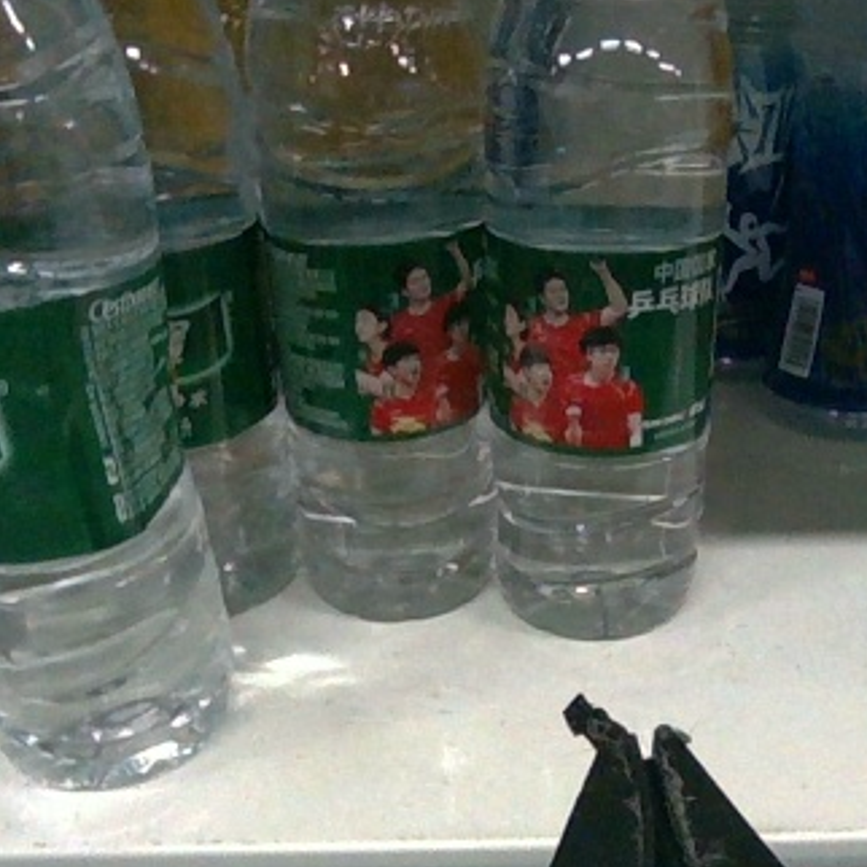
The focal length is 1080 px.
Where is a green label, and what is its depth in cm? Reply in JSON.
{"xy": [36, 413], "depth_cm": 21.2}
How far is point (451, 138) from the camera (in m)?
0.268
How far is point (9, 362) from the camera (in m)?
0.206
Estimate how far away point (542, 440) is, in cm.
28.7
